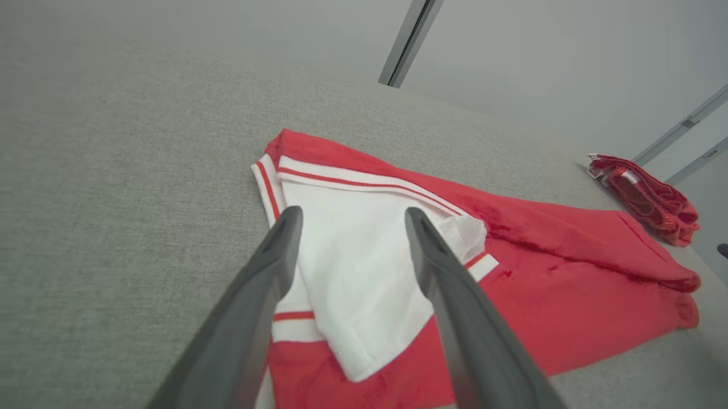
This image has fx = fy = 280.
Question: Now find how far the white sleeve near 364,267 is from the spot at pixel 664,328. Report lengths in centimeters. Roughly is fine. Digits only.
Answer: 31

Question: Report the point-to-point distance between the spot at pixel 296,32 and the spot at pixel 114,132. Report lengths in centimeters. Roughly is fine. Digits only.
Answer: 52

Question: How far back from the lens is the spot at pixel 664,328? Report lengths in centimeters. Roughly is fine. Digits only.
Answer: 24

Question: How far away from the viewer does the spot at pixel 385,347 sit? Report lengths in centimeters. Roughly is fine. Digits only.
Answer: 14

